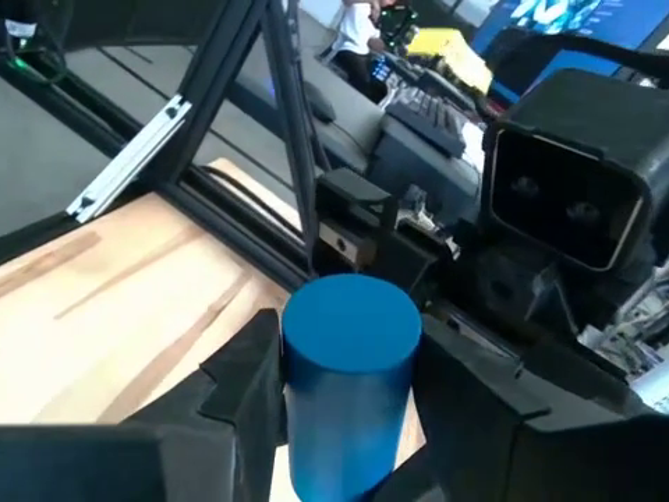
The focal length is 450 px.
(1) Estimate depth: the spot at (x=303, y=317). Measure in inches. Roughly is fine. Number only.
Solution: 4
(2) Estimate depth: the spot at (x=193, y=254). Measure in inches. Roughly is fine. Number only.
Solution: 17
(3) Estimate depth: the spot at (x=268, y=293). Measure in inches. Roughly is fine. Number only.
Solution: 18
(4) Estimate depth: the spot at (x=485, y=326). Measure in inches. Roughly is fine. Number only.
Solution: 7
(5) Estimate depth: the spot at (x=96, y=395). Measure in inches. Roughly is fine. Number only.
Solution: 11
